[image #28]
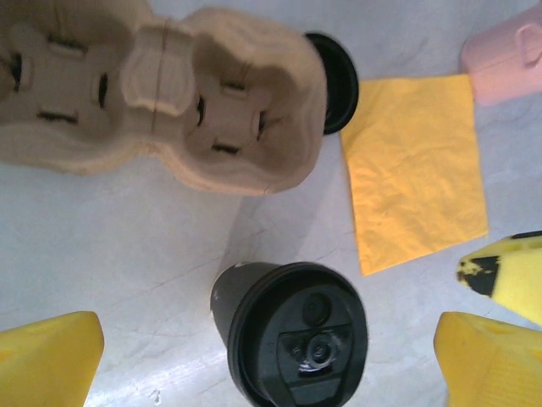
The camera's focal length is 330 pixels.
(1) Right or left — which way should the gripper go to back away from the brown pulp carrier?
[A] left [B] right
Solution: [B] right
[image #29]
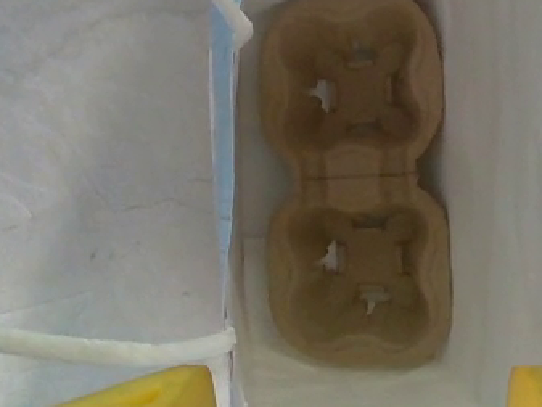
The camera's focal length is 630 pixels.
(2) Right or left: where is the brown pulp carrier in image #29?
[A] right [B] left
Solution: [A] right
